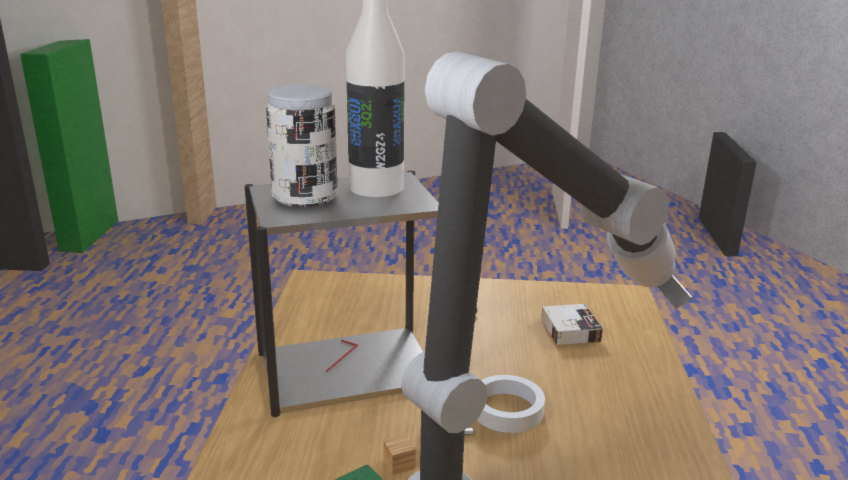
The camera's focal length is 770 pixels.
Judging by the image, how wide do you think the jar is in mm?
83

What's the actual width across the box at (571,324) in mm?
84

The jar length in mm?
154

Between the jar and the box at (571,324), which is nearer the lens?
jar

